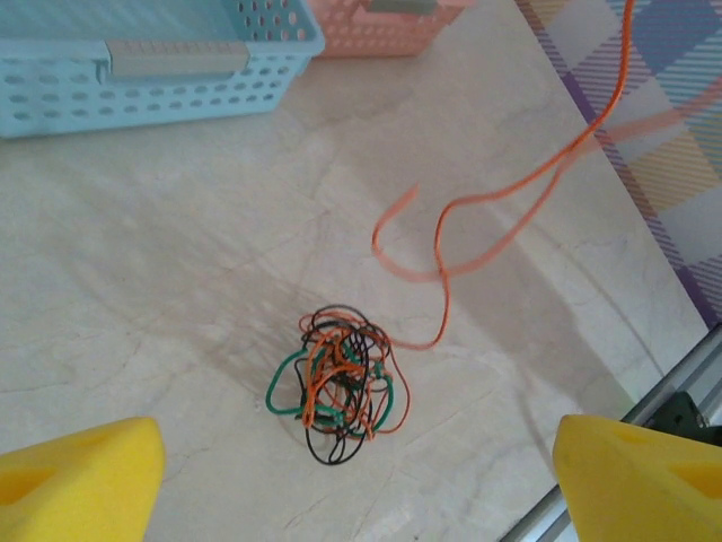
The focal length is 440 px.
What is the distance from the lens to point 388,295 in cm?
35.7

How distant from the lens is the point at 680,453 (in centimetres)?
7.3

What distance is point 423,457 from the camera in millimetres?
319

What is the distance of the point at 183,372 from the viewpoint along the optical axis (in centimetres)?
26.6

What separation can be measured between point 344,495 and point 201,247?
0.188 m

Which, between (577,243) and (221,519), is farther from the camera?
(577,243)

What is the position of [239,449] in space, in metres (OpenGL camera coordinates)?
(-0.069, -0.106, -0.264)

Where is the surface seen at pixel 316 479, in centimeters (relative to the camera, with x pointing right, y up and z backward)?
(-2.4, -13.1, -27.9)

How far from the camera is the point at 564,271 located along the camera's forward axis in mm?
479

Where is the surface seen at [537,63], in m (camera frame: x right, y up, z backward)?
(0.262, 0.299, -0.629)

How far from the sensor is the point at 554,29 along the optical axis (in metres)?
0.708

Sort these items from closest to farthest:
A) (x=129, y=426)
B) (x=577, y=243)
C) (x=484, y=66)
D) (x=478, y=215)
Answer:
1. (x=129, y=426)
2. (x=478, y=215)
3. (x=577, y=243)
4. (x=484, y=66)

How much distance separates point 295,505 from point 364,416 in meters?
0.071

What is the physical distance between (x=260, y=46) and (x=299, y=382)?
216 mm

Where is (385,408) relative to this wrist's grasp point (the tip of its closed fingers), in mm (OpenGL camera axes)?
(21, -62, -223)

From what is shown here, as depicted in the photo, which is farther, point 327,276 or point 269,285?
point 327,276

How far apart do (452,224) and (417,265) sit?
69 mm

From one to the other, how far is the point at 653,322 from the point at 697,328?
0.098 m

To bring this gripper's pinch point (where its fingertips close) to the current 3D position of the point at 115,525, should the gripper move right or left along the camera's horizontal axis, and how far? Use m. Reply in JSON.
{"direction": "left", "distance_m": 0.043}

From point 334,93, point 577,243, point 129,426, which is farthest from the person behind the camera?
point 577,243

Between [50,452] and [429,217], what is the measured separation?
367 mm

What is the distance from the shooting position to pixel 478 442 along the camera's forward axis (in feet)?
1.136

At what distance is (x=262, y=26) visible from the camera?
350 mm

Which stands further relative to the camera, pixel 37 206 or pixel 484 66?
pixel 484 66

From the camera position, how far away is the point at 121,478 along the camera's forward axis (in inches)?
3.13

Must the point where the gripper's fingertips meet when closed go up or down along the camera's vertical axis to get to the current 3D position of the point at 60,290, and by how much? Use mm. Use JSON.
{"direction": "up", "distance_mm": 25}

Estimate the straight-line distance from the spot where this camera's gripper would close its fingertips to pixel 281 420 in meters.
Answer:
0.204
